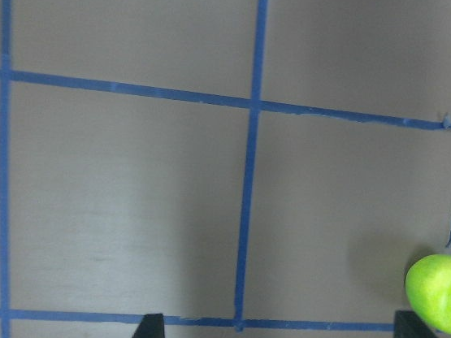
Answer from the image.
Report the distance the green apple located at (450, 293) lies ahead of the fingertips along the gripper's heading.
~24.1 cm
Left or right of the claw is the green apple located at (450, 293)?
right
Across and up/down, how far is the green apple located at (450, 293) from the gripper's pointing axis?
right: 20.6 cm and down: 8.8 cm
